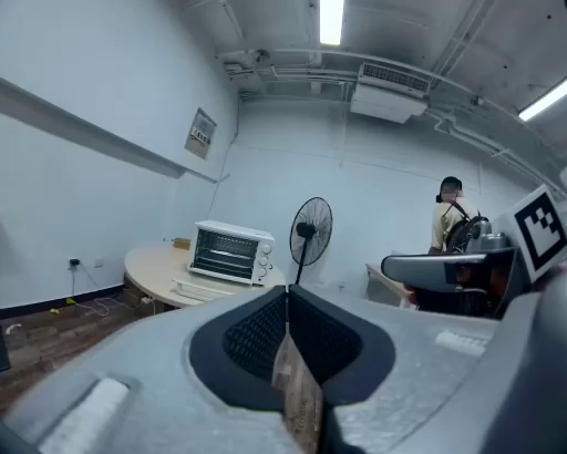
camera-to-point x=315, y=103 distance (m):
2.26
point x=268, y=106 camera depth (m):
2.39
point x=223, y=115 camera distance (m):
2.10
